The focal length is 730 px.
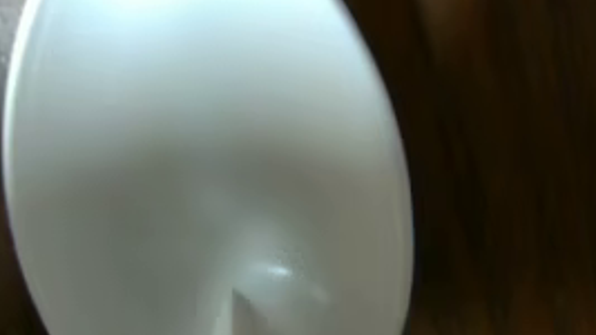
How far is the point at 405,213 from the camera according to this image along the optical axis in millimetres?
73

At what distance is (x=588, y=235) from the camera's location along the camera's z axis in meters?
0.082

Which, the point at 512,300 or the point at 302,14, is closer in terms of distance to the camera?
the point at 302,14

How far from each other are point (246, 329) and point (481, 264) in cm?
2.8

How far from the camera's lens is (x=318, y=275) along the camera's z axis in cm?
7.6

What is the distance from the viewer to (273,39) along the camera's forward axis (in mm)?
66

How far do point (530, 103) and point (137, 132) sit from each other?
40 millimetres

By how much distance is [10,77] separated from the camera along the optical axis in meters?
0.066

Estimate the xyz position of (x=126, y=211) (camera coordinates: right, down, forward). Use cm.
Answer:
(-1.7, 0.4, 7.2)

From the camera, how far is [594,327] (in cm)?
8.7

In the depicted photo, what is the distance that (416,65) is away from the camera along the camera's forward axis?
74 mm

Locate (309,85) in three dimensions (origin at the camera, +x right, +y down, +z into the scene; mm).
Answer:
(1, -7, 67)

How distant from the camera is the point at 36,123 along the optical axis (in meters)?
0.067

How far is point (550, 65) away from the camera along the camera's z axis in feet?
0.245

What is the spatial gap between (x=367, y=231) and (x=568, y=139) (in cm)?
2.4

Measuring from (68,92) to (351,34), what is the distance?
0.087ft

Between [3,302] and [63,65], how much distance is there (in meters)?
0.032

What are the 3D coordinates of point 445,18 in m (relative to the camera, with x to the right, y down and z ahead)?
(0.014, -0.014, 0.073)
